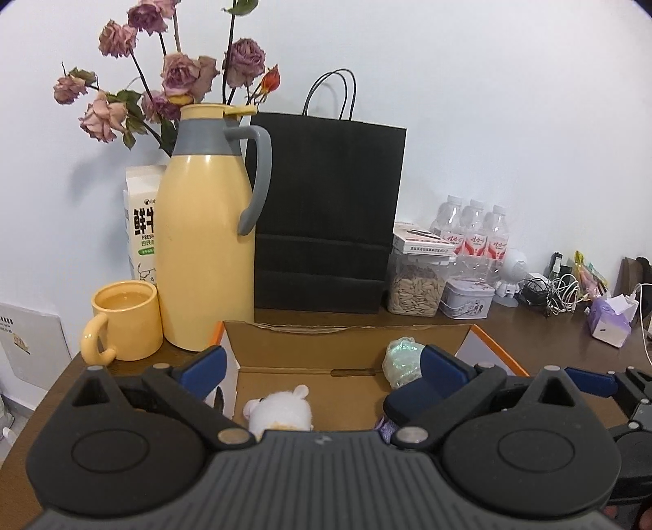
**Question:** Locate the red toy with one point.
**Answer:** I don't see any red toy in this image.

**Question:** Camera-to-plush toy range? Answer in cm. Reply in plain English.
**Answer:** From where the picture was taken, the plush toy is about 23.4 cm away.

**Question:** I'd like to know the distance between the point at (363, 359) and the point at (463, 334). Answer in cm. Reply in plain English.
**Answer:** The point at (363, 359) and the point at (463, 334) are 14.4 cm apart.

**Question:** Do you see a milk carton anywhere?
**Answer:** Yes.

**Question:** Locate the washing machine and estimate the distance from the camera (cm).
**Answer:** I can't find the washing machine in this picture.

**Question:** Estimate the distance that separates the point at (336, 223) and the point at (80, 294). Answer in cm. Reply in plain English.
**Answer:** Going straight from the point at (336, 223) to the point at (80, 294) covers 65.9 cm.

